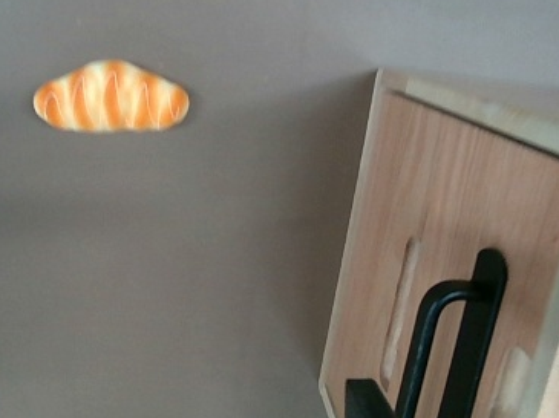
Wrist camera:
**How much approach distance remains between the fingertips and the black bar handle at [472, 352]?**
15 cm

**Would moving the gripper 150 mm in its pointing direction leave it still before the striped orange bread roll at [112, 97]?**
Yes

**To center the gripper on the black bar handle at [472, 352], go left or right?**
Right

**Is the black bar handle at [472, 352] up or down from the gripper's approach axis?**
Down

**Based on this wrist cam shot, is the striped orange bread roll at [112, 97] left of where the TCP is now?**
Yes

